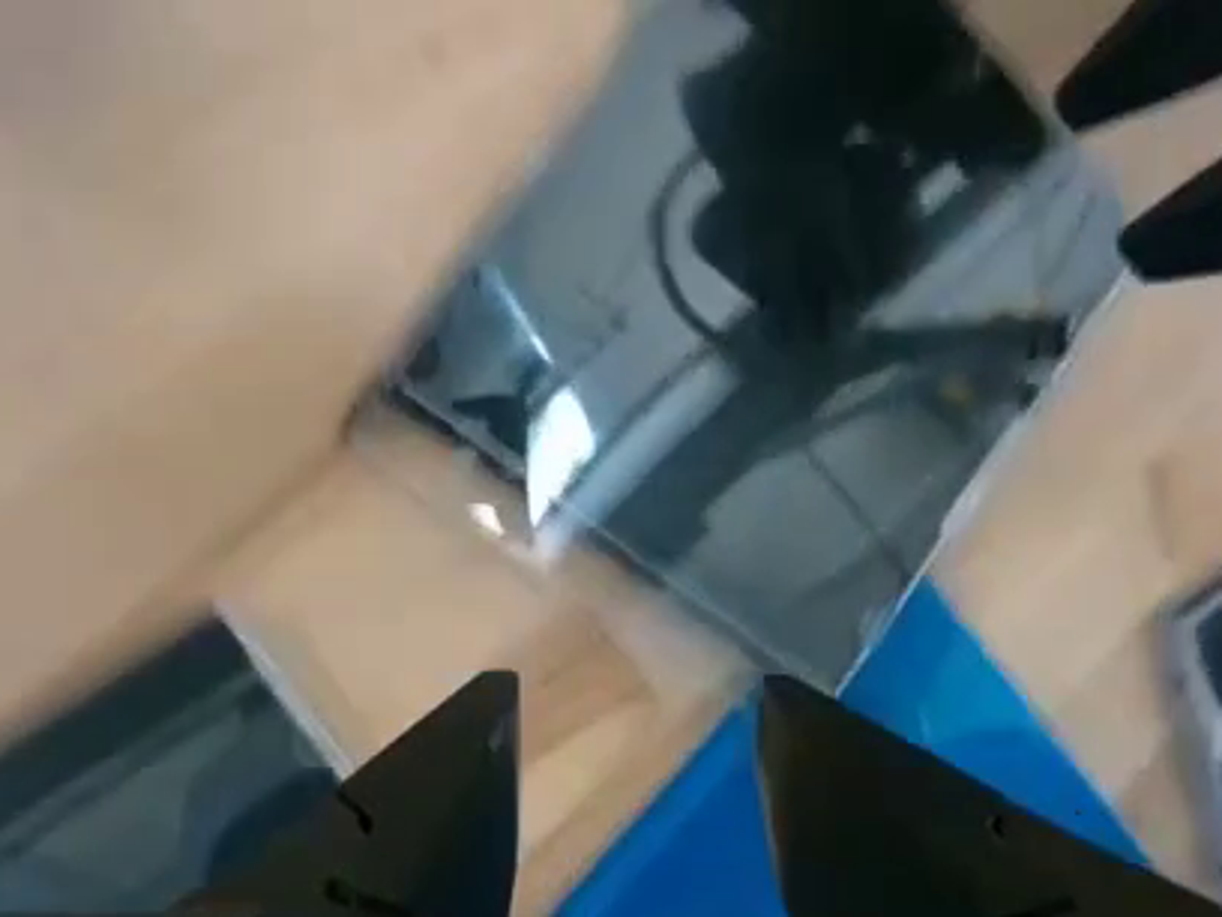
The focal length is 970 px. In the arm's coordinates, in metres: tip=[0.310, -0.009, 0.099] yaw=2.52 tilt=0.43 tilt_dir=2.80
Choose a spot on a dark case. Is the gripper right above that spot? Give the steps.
Dark case: at (789, 451)
Where the gripper would land: (417, 544)
Error right in the picture ≈ 0.084 m
Error up in the picture ≈ 0.015 m
Picture right, in the arm's axes = (cos(yaw), sin(yaw)) = (cos(2.52), sin(2.52)) = (-0.813, 0.582)
Picture up, in the arm's axes = (-sin(yaw), cos(yaw)) = (-0.582, -0.813)
Move = error right × picture right + error up × picture up = 0.084 × (-0.813, 0.582) + 0.015 × (-0.582, -0.813) = (-0.077, 0.037) m
Goal = tip + move = (0.310, -0.009) + (-0.077, 0.037) = (0.233, 0.028) m
Distance to move = √((-0.077)² + 0.037²) = 0.085 m
Lined up (within 0.02 m)? 0.085 ≥ 0.02, so no
